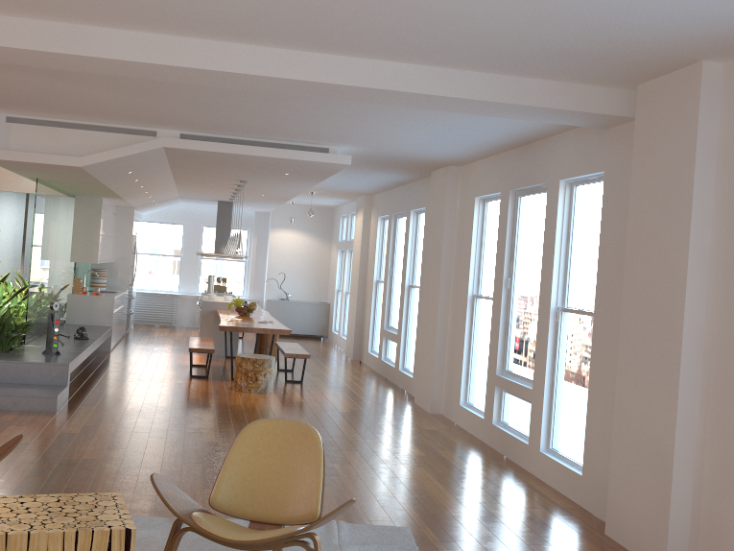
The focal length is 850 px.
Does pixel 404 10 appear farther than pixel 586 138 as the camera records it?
No

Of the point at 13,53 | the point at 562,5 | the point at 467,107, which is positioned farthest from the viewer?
the point at 467,107

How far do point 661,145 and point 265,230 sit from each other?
1352 cm

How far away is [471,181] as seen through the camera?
8858 mm

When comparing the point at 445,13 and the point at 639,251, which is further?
the point at 639,251

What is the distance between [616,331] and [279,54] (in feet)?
9.20

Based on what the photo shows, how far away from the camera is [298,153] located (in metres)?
8.20

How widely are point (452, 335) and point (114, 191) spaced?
4.89 m

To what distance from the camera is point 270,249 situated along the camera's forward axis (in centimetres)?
1753

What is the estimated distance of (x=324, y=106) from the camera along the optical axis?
20.6ft

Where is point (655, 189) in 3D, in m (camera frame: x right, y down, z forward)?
(1.70, -0.51, 5.03)

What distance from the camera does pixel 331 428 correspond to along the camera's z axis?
8021 mm

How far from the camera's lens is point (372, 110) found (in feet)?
20.8

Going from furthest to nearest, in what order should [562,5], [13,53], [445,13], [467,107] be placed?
[467,107] > [13,53] > [445,13] > [562,5]

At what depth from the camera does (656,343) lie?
4913 mm

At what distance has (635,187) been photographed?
5268mm

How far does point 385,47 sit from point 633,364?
2.38 meters

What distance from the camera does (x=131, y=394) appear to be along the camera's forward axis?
9.04 m

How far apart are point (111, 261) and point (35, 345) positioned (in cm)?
526

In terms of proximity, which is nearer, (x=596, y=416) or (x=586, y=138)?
(x=596, y=416)

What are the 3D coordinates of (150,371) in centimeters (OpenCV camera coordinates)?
(-278, 122, 1087)

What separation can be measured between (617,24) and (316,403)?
614 centimetres

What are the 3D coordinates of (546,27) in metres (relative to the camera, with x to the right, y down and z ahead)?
(0.89, -1.23, 4.23)
